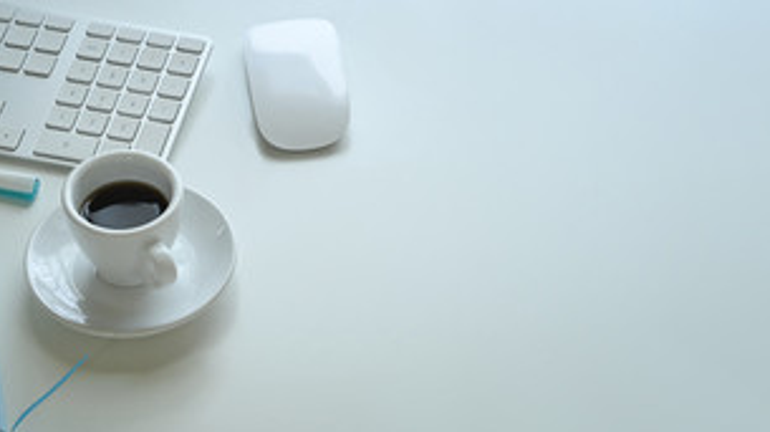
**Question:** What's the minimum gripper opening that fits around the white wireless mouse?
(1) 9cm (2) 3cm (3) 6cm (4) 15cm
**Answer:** (3)

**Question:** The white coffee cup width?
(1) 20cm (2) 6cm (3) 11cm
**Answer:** (2)

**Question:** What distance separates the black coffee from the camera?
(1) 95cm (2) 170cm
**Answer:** (1)

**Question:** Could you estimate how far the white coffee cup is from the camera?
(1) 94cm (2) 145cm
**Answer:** (1)

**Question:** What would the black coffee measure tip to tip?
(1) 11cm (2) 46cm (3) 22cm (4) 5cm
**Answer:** (4)

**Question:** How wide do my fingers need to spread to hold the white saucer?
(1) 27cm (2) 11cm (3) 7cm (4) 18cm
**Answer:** (2)

